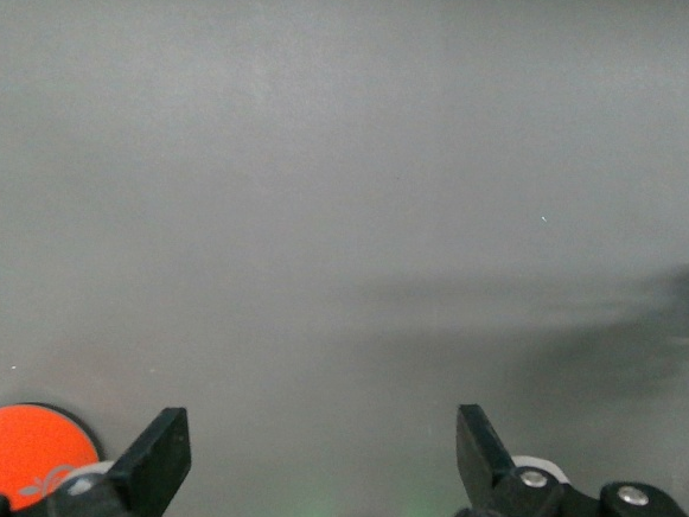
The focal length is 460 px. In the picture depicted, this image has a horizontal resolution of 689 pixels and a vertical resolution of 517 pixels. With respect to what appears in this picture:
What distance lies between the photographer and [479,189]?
0.567 meters

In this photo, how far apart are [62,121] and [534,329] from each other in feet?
2.123

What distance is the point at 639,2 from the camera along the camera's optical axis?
520mm

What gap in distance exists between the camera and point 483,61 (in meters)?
0.535

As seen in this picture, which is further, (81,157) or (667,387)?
(667,387)

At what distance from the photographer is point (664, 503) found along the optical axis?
0.093 m

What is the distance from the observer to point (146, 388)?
628 millimetres

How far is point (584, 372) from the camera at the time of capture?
0.616 meters

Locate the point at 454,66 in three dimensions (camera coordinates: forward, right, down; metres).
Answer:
(0.537, 0.130, -0.225)

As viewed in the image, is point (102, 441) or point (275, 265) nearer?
point (275, 265)

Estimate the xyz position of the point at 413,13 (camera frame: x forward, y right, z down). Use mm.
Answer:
(525, 79, -281)

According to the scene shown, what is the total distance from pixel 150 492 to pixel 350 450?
0.562 meters

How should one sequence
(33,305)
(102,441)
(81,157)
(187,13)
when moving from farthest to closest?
(102,441), (33,305), (81,157), (187,13)

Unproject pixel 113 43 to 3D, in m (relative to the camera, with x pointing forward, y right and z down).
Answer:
(0.536, -0.268, -0.250)

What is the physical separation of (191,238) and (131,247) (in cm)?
7.9

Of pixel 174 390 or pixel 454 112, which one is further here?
pixel 174 390

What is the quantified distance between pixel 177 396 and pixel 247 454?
128 millimetres

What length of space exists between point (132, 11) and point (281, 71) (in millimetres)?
181

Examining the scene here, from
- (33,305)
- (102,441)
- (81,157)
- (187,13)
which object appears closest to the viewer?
(187,13)

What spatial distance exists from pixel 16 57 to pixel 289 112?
0.323m

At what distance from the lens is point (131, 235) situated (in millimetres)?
584

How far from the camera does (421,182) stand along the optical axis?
566 mm

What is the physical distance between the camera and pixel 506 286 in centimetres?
59.2
